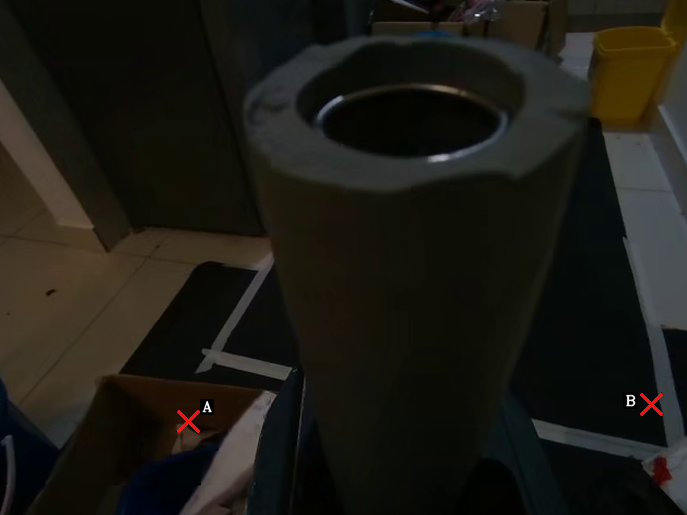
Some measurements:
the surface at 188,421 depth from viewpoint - 869 millimetres
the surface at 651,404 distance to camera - 820 millimetres
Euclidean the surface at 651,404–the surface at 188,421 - 871 millimetres
